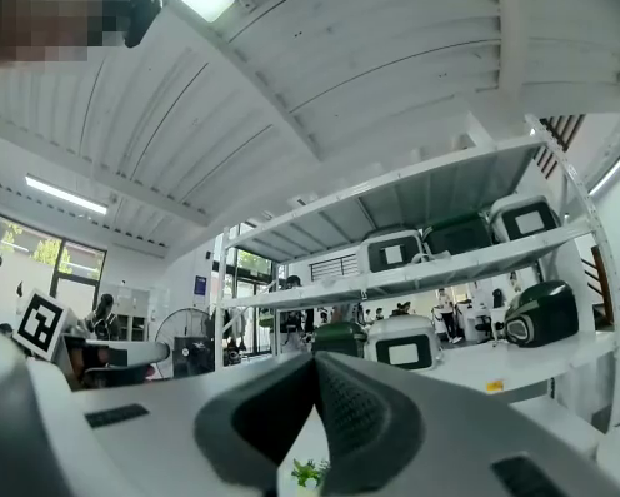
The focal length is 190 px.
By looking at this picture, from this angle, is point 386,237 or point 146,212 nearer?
point 386,237

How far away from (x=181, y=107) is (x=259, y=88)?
0.732 metres

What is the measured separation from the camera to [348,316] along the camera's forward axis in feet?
7.460

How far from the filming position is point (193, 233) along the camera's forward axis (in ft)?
9.515

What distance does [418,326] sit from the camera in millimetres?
700

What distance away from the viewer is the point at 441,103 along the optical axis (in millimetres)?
1240

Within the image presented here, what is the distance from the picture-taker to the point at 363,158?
1611mm

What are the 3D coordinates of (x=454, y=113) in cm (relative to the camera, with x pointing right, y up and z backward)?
(123.2, 118.7, -118.4)

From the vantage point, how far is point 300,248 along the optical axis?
4.893 ft

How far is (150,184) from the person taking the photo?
1.962 metres

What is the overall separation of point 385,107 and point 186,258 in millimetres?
4721

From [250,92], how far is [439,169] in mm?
1264

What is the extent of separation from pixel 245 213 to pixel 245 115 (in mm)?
1181

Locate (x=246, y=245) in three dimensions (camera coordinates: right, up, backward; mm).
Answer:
(-473, 21, -1372)

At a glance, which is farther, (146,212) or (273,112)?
(146,212)

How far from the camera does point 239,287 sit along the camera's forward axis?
5.268 m

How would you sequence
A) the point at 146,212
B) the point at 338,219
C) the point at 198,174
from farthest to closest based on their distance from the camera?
the point at 146,212
the point at 198,174
the point at 338,219

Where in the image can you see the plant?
[308,476]
